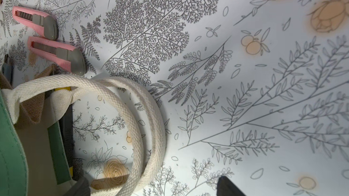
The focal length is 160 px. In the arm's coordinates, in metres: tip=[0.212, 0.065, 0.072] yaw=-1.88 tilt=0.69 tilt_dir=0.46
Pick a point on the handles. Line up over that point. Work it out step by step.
Handles: pixel (131, 120)
Going straight down, the gripper lands at: (186, 153)
Gap right in the image ≈ -0.056 m
Gap up in the image ≈ 0.026 m
Image right, in the arm's axes = (cos(yaw), sin(yaw)) = (cos(-1.88), sin(-1.88)) = (-0.304, -0.953)
Image up, in the arm's axes = (-sin(yaw), cos(yaw)) = (0.953, -0.304)
Move = gap right × image right + gap up × image up = -0.056 × (-0.304, -0.953) + 0.026 × (0.953, -0.304) = (0.042, 0.045) m
Target = tip + move = (0.212, 0.065) + (0.042, 0.045) = (0.254, 0.110) m
Length of the move = √(0.042² + 0.045²) = 0.062 m
Lined up to begin with (within 0.02 m)? 0.062 ≥ 0.02, so no
